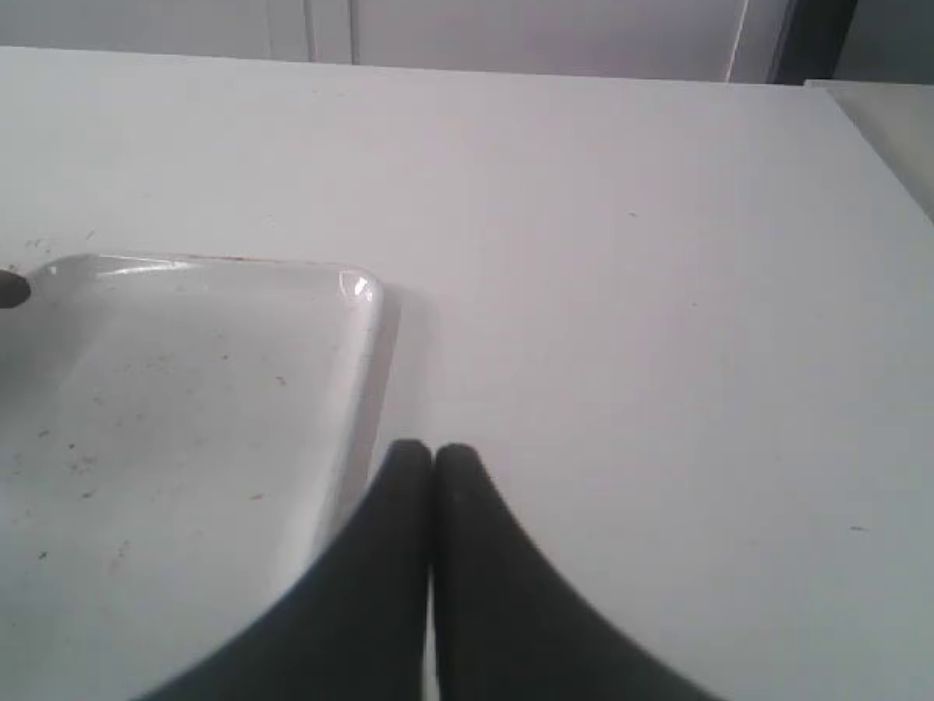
fingertip-to-shallow white tray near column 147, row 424 distance: 0.269 m
the spoon forward offset from the jaw tips along the approach axis: 0.256 m
the spoon lateral position vs fingertips: left: 0.208 m
